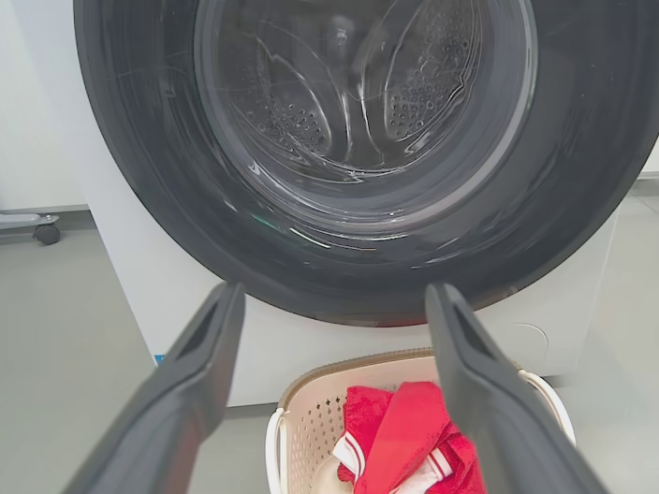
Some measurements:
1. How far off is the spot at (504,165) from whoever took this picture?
Roughly 0.43 metres.
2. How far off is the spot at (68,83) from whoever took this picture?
Roughly 0.41 metres.
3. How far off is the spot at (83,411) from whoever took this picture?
Roughly 0.70 metres.
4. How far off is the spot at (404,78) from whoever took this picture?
Roughly 0.45 metres.
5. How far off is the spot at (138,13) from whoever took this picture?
Roughly 0.37 metres.
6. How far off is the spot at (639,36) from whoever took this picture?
Roughly 0.33 metres.
